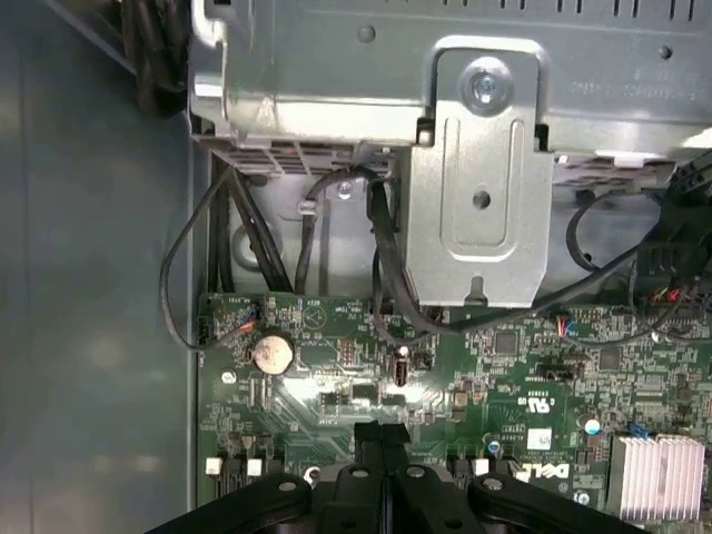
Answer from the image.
Input: So how far away from us is the coin cell battery located at 273,354 in this picture?
Options: 9 inches | 15 inches | 24 inches | 40 inches
Output: 9 inches
Input: Any idea how far the spot at pixel 81,344 is from the metal drive cage located at 478,189?
Options: 16 inches | 9 inches | 5 inches
Output: 5 inches
Input: Compute the norm of the vector from the coin cell battery located at 273,354 to the spot at pixel 304,86.
Options: 9 inches | 14 inches | 5 inches | 23 inches
Output: 5 inches
Input: Is the distance from the camera to the spot at pixel 546,120 smaller than the distance from the camera to the spot at pixel 433,378?
Options: Yes | No
Output: Yes
